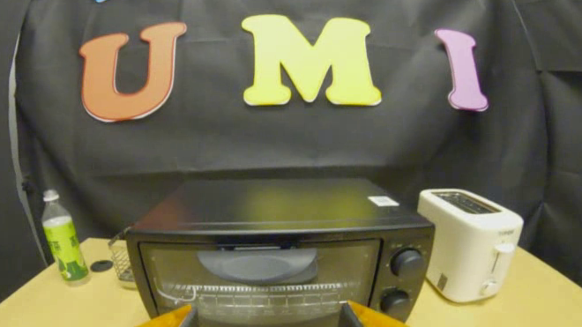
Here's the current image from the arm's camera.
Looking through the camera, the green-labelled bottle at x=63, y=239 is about 37.2cm away.
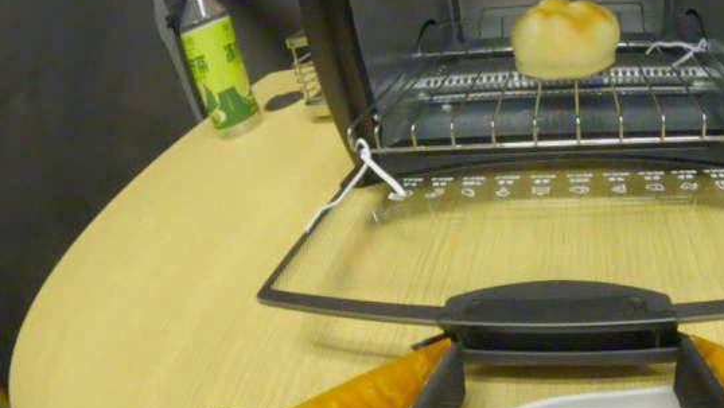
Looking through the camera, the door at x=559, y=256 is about 20.7cm away.
